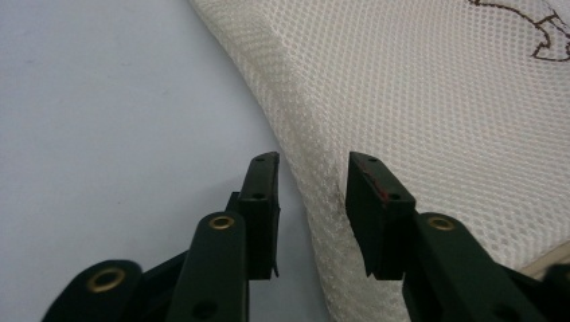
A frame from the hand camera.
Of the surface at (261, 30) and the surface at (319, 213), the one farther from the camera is the surface at (261, 30).
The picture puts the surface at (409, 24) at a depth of 7.3 in.
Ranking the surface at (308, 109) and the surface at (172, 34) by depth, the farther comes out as the surface at (172, 34).
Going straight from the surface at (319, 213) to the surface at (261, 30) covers 4.3 in.
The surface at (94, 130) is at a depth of 5.6 in.
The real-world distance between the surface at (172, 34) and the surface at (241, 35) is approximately 1.9 in.
